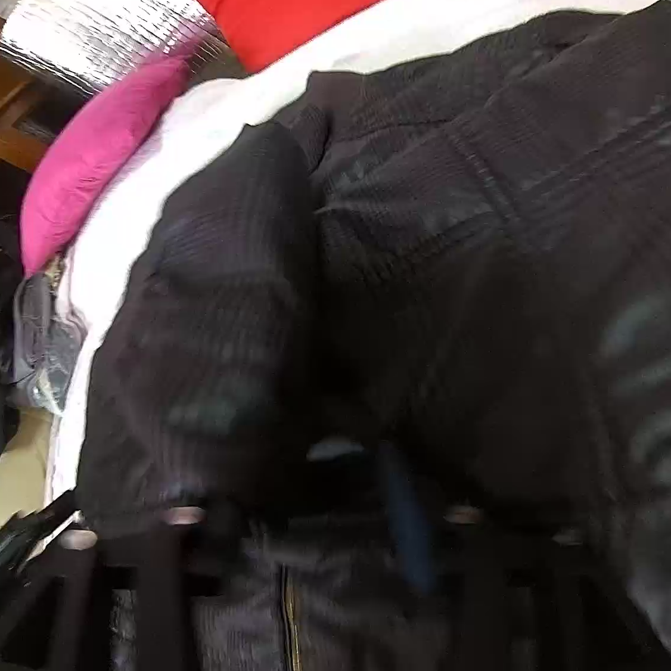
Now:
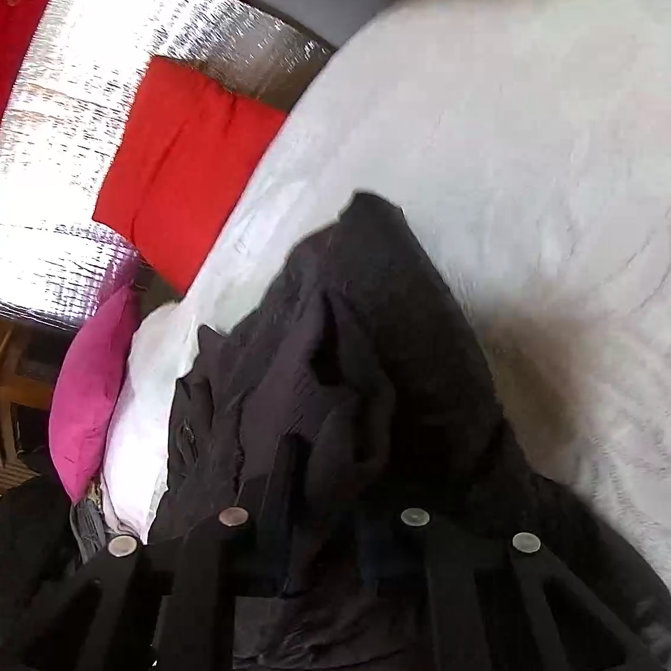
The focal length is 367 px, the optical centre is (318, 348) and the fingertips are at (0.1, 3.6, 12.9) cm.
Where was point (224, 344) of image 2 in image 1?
[370, 79]
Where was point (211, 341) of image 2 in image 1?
[341, 80]
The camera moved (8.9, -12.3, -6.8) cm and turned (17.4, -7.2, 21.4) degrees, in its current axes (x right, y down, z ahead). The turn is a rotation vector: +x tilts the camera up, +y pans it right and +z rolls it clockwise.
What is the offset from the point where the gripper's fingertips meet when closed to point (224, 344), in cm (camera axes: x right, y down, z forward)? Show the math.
Match in image 1: (370, 79)
Lens distortion: too large to triangulate
Estimated depth ≈ 32.0 cm
Right of the camera ≈ -8.4 cm
Down from the camera ≈ -0.4 cm
Offset = (right, down, depth) - fingertips = (-8.4, -0.4, 32.0) - (0.1, 3.6, 12.9) = (-8.5, -4.0, 19.1) cm
Is that point where the fingertips would close? no
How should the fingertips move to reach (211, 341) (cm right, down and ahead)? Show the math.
Match in image 1: (341, 80)
Lens distortion: too large to triangulate
Estimated depth ≈ 35.0 cm
Right of the camera ≈ -10.5 cm
Down from the camera ≈ -0.6 cm
Offset = (right, down, depth) - fingertips = (-10.5, -0.6, 35.0) - (0.1, 3.6, 12.9) = (-10.6, -4.2, 22.1) cm
Is that point where the fingertips would close? no
